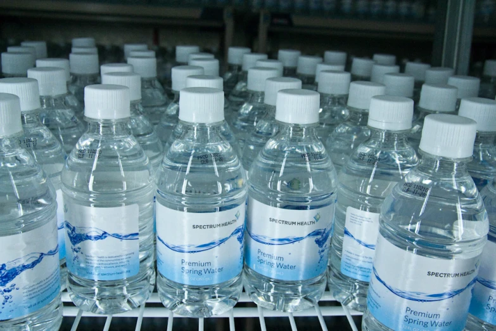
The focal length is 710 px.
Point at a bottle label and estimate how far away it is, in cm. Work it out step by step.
Position in the image: (420, 290)
Endpoints: (370, 282), (469, 297)
Apparent span = √((469 − 370)² + (297 − 282)²) = 100 px
Real span ≈ 5.9 cm
Depth = focal length × real span ÷ apparent span = 710 × 5.9 ÷ 100 = 41.9 cm
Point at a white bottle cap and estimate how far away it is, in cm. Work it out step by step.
Position in the image: (448, 136)
Endpoints: (422, 133), (474, 138)
Apparent span = √((474 − 422)² + (138 − 133)²) = 52 px
Real span ≈ 3.0 cm
Depth = focal length × real span ÷ apparent span = 710 × 3.0 ÷ 52 = 41.0 cm
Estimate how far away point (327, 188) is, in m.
0.478
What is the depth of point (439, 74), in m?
0.588
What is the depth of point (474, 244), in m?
0.417
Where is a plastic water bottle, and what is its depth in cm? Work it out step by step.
Position in the image: (108, 208)
Endpoints: (106, 85), (109, 313)
Apparent span = √((109 − 106)² + (313 − 85)²) = 228 px
Real span ≈ 14.8 cm
Depth = focal length × real span ÷ apparent span = 710 × 14.8 ÷ 228 = 46.1 cm
